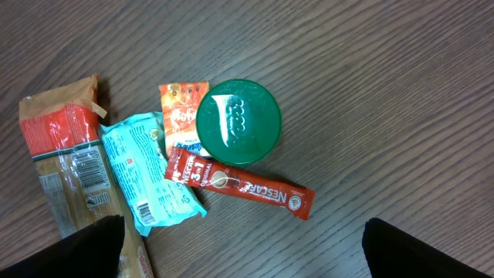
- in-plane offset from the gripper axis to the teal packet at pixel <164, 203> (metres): left 0.085, then down 0.099
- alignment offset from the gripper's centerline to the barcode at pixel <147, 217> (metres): left 0.104, then down 0.115
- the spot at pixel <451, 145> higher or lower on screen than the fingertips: higher
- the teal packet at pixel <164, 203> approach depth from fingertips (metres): 0.136
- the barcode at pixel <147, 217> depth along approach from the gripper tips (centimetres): 13.3
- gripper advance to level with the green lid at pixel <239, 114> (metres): 0.106
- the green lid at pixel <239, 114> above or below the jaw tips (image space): above
